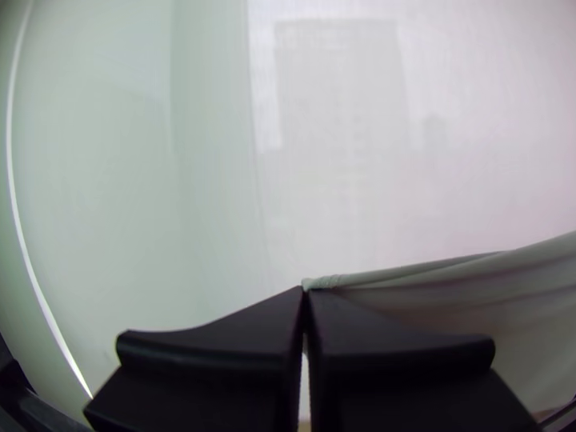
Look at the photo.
Checking: how far is the surface at 470,79 from the surface at 351,198 (cm)? Round it. Format: JSON -> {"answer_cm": 28}
Checking: how far is the surface at 354,223 from the surface at 251,17 (cm)? Round it. Format: JSON -> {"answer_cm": 35}
Checking: how far is the surface at 249,135 from the surface at 186,277 (cm)? Round it. Format: JSON -> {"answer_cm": 25}
Find the depth of the surface at 249,135. (Unit: cm) Round it. Format: JSON -> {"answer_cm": 37}
Given 20 centimeters, is the surface at 186,277 nearer the camera than that? Format: JSON -> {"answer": false}
The surface at 351,198 is how far from the camera (cm)? Round it. Format: JSON -> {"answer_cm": 39}
What's the distance to the surface at 251,17 from the camera position (cm)? Round it. Format: JSON -> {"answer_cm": 33}
